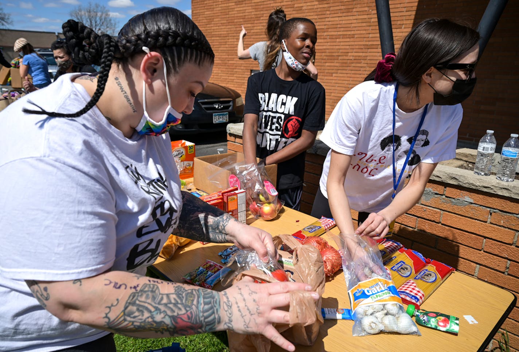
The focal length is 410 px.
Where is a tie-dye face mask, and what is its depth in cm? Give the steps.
Location: (168, 113)
Edges: (148, 49), (157, 134)
Apparent size = √((157 - 148)² + (134 - 49)²) = 85 px
True size ≈ 18.7 cm
Distance = focal length · true size / apparent size = 410 · 18.7 / 85 = 90.2 cm
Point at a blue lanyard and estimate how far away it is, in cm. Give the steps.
Location: (410, 149)
Edges: (394, 197), (397, 82)
Apparent size = √((397 - 394)² + (197 - 82)²) = 115 px
True size ≈ 39.4 cm
Distance = focal length · true size / apparent size = 410 · 39.4 / 115 = 140.5 cm
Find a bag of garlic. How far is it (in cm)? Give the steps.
Location: (372, 289)
Edges: (348, 235), (390, 331)
Apparent size = √((390 - 348)² + (331 - 235)²) = 105 px
True size ≈ 26.4 cm
Distance = focal length · true size / apparent size = 410 · 26.4 / 105 = 103.1 cm
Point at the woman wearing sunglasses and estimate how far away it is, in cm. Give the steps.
Location: (397, 120)
Edges: (338, 225), (458, 23)
Apparent size = √((458 - 338)² + (225 - 23)²) = 235 px
True size ≈ 74.5 cm
Distance = focal length · true size / apparent size = 410 · 74.5 / 235 = 130.0 cm
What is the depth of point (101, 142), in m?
0.784
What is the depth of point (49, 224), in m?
0.698
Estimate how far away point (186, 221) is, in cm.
114.8
